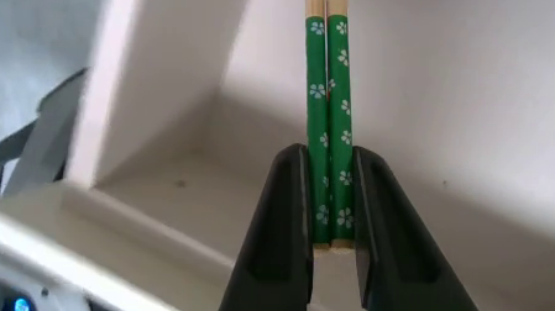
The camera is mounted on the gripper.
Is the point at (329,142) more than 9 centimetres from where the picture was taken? Yes
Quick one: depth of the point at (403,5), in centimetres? 31 centimetres
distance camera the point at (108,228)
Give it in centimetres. 24 centimetres
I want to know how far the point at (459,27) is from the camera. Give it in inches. 12 inches
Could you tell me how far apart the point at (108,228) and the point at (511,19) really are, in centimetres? 31 centimetres
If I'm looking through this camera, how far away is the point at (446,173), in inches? 13 inches
